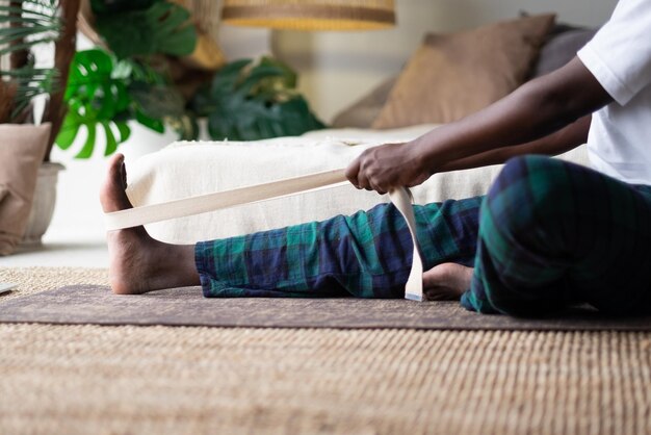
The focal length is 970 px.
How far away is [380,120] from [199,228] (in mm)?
1494

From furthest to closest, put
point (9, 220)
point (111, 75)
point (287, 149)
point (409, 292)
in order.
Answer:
1. point (111, 75)
2. point (9, 220)
3. point (287, 149)
4. point (409, 292)

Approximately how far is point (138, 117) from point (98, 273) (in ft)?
4.63

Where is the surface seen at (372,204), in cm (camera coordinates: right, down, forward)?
(9, -2, 184)

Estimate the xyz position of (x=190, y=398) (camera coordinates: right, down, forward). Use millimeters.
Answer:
(-134, 180, 964)

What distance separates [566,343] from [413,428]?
16.0 inches

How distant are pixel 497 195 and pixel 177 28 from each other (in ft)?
8.63

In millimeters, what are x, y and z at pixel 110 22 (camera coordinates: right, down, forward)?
(-766, -696, 3453)

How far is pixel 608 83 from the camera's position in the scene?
125cm

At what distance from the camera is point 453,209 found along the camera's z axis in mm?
1564

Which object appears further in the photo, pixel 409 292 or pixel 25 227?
pixel 25 227

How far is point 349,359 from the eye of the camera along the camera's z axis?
1123 mm

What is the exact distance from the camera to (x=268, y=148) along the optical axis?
1905mm

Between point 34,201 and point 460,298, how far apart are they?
1890 mm

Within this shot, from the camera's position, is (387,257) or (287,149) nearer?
(387,257)

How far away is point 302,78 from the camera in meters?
4.18

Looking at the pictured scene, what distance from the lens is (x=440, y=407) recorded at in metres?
0.92

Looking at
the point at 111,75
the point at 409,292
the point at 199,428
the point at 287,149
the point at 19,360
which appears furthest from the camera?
the point at 111,75

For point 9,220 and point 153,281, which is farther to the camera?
point 9,220

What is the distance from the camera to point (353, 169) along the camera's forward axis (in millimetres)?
1418

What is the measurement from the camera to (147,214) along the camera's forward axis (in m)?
1.58

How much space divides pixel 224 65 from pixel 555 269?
305 cm

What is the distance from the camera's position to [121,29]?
3441mm
